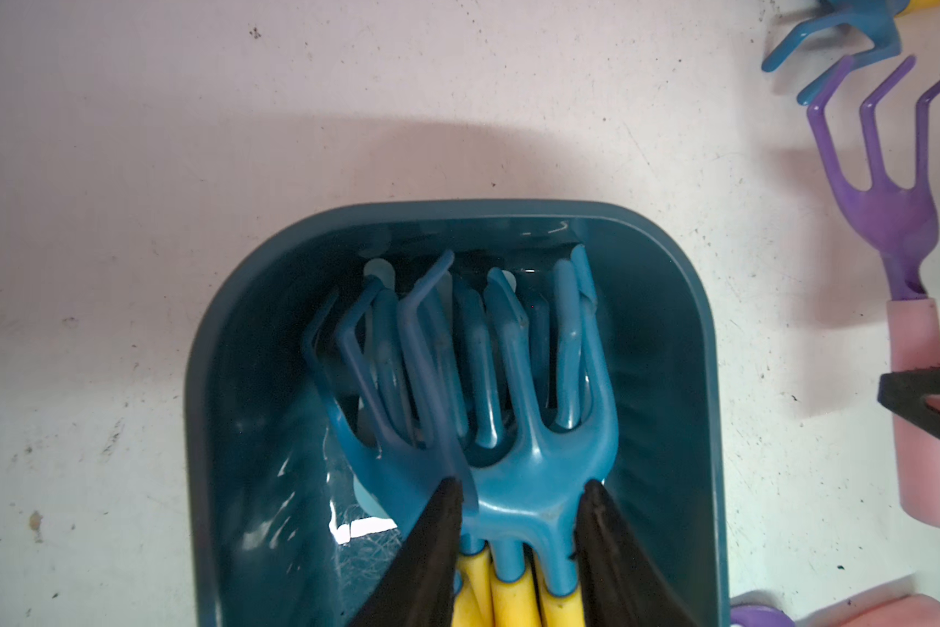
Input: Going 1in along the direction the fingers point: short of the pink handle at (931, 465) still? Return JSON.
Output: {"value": true}
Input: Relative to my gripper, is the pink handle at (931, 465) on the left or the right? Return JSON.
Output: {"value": "right"}
